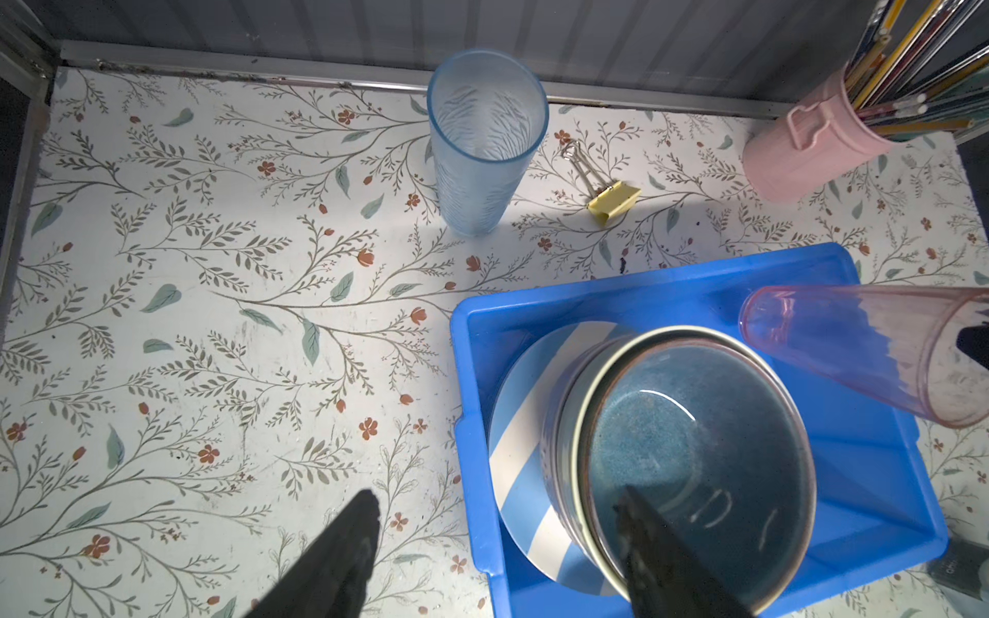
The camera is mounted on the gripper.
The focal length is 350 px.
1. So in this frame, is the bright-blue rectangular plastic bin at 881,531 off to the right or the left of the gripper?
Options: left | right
right
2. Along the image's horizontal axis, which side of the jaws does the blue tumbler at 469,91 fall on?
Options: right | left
left
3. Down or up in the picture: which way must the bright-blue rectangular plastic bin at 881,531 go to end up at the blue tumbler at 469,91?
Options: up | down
up
